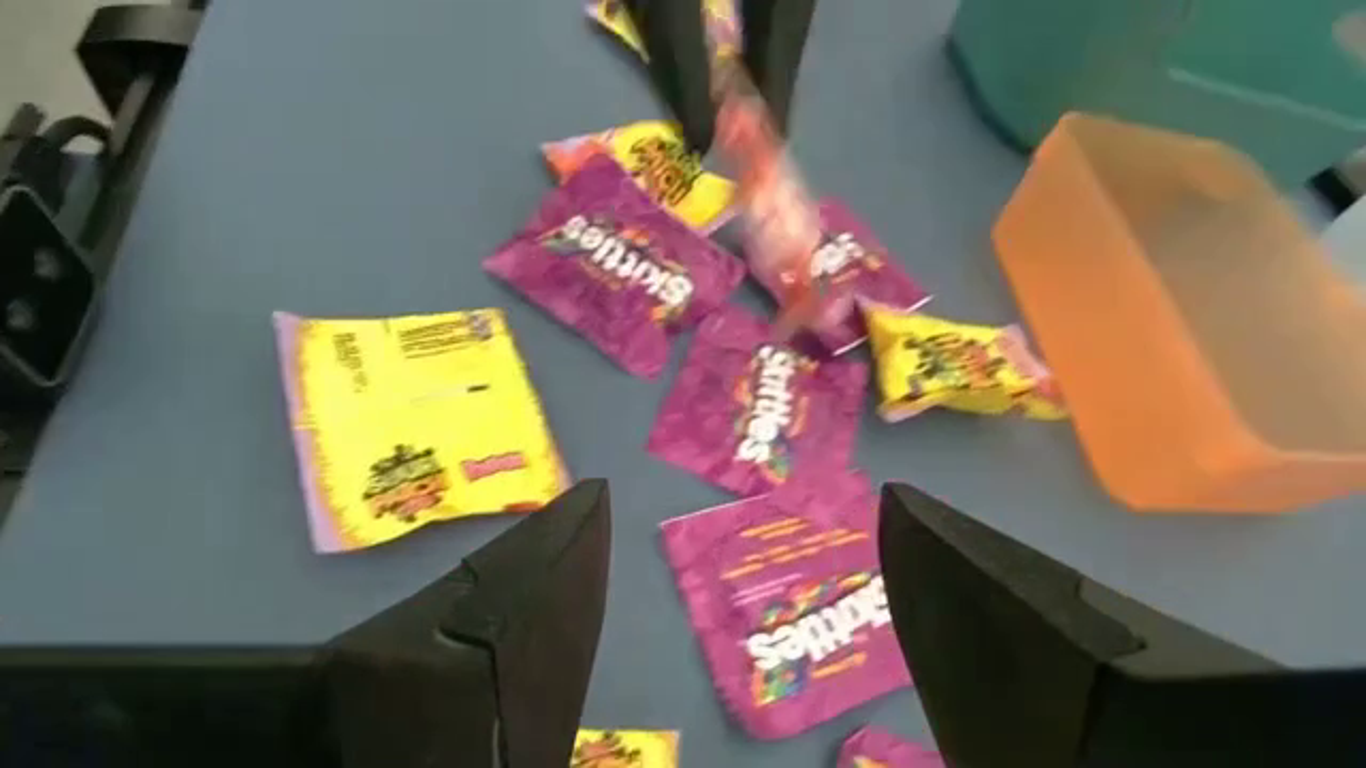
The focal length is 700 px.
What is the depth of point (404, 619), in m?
0.062
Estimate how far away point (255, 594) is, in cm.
18.6
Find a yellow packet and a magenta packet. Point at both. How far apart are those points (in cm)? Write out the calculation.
Yellow packet: at (423, 446), depth ≈ 21.0 cm
Magenta packet: at (605, 259), depth ≈ 27.3 cm
Offset across the image ≈ 8.4 cm
Depth offset = 27.3 − 21.0 = 6.3 cm
Distance = √(offset across the image² + depth offset²) = √(8.4² + 6.3²) = 10.5 cm
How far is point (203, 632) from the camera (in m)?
0.178
